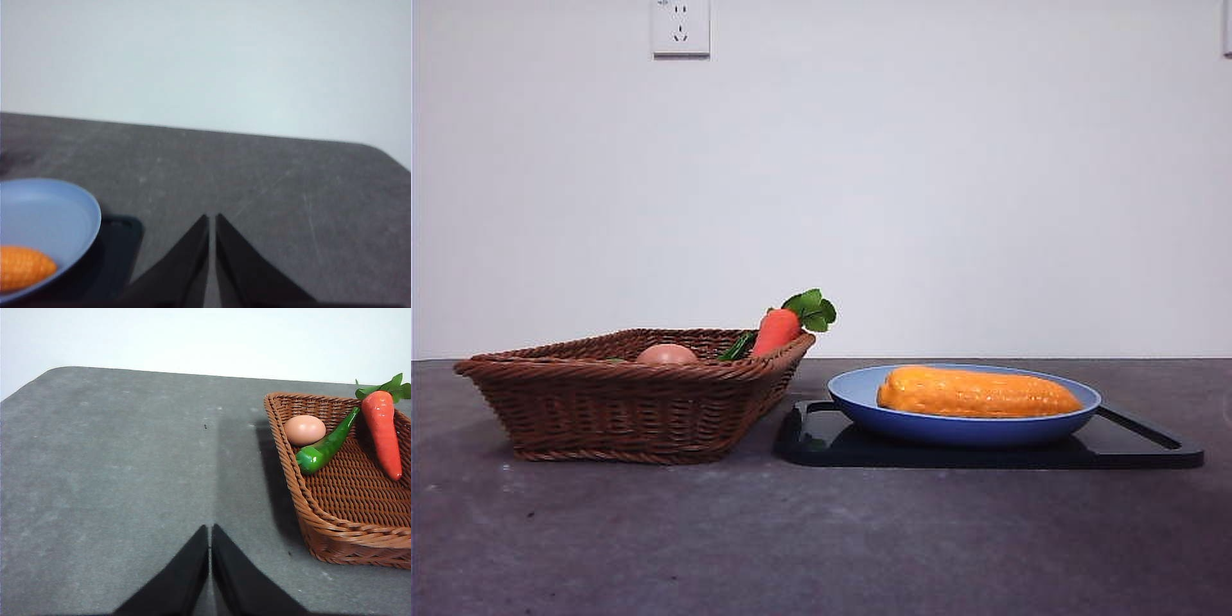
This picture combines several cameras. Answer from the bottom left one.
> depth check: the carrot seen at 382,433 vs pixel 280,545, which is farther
the carrot seen at 382,433
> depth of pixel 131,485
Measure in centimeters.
34.2 cm
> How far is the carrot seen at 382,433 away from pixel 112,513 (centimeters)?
35.2 cm
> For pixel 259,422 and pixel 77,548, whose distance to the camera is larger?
pixel 259,422
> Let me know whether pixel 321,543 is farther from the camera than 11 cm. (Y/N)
Y
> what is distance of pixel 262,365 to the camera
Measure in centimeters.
72.0 cm
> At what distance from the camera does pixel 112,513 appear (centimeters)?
30.0 cm
